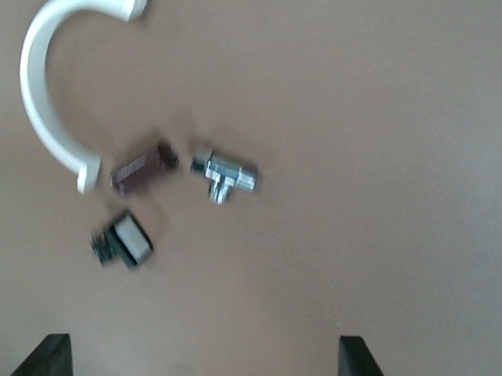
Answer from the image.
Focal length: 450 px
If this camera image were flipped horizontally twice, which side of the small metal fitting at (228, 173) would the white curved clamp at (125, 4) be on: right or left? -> left
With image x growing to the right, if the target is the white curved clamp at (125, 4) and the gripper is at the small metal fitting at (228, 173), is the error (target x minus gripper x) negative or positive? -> negative
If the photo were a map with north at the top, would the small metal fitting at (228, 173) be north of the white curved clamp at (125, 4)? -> no
